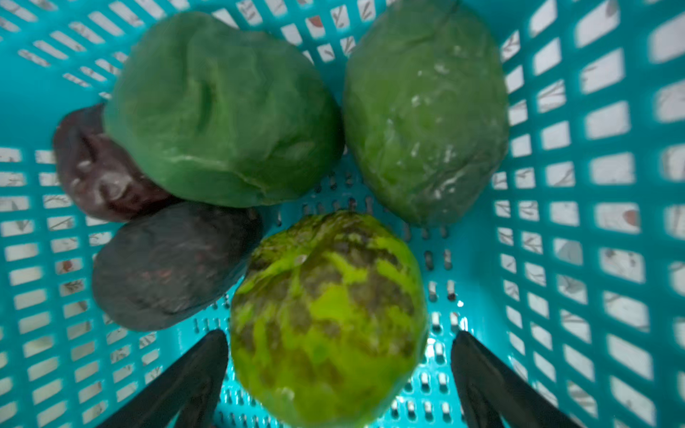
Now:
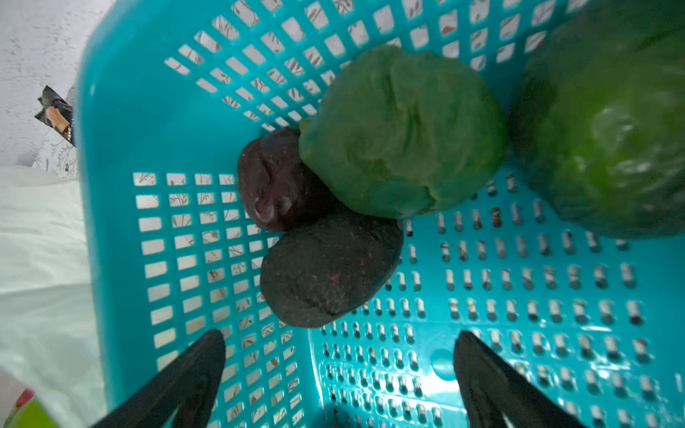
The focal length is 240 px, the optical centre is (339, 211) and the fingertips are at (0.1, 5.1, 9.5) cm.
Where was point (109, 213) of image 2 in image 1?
out of view
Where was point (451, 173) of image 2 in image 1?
[258, 159]
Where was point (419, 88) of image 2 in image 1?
[219, 64]
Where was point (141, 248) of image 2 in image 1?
out of view
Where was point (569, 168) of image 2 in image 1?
[366, 158]
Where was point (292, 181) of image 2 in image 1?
[121, 162]
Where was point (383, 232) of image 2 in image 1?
[227, 221]
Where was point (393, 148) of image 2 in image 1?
[182, 127]
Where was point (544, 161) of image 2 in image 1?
[354, 152]
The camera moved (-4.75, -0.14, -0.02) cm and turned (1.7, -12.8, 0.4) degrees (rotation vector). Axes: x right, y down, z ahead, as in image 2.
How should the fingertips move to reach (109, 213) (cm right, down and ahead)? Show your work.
Same point in image 1: out of view, so can't triangulate
Estimated depth ≈ 11.1 cm
Right of the camera = (x - centre x) × depth / focal length = (109 - 339) × 11.1 / 240 = -10.6 cm
Down from the camera = (y - centre y) × depth / focal length = (213 - 211) × 11.1 / 240 = 0.1 cm
Offset = (right, down, depth) - fingertips = (-10.6, 0.1, 11.1) - (0.1, 5.1, 9.5) = (-10.7, -5.0, 1.6) cm
Between the fingers? no
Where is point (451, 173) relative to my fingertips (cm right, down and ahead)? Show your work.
Same point in image 1: (258, 159)
Lens distortion: small
With the camera's turn undone = (258, 159) rotated by (-1.7, 12.8, -0.4) degrees = (314, 169)
Parallax in x = 314 - 451 = -137 px
Pixels from centre = 314 - 339 = -25 px
Depth = (focal length × move right - pixels from centre × move ahead) / parallax = (240 × (-4.75) - (-25) × (-0.02)) / (-137) = (-1140 - 0.5) / (-137) = -1140.5 / (-137) = 8.3 cm
Right of the camera = (x - centre x) × depth / focal length = (451 - 339) × 8.3 / 240 = 3.9 cm
Down from the camera = (y - centre y) × depth / focal length = (173 - 211) × 8.3 / 240 = -1.3 cm
Offset = (right, down, depth) - fingertips = (3.9, -1.3, 8.3) - (0.1, 5.1, 9.5) = (3.8, -6.4, -1.2) cm
Between the fingers? no
